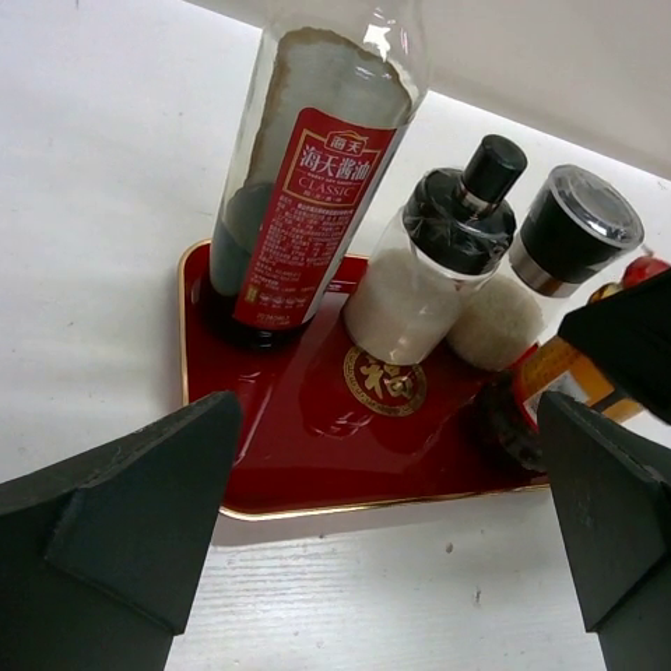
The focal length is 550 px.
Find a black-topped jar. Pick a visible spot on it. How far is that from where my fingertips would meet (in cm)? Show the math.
Where the fingertips would meet: pixel (386, 404), depth ≈ 14.9 cm
Black-topped jar: pixel (443, 245), depth ≈ 26.8 cm
Forward = object depth - fingertip depth = 26.8 - 14.9 = 11.9 cm
Right of the fingertips ≈ 2.4 cm
Down from the fingertips ≈ -6.5 cm
Straight-line distance = sqrt(forward^2 + right^2 + down^2) = sqrt(11.9^2 + 2.4^2 + (-6.5)^2) = 13.8 cm
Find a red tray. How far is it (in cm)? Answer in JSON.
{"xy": [347, 432], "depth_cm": 29.9}
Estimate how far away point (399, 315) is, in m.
0.307
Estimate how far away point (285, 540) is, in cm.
25.5
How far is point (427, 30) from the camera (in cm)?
58.1
